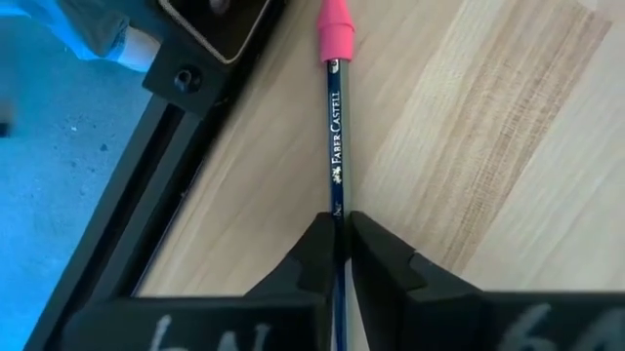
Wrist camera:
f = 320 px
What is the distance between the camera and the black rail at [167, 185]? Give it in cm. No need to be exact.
approx. 11 centimeters
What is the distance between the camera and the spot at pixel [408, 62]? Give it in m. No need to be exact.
approx. 0.11 meters
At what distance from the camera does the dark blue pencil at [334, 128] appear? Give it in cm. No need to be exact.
approx. 10 centimeters
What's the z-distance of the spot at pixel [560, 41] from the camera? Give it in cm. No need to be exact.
approx. 10 centimeters
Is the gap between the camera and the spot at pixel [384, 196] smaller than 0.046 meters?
no
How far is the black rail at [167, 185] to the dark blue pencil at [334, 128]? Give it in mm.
approx. 60 millimeters
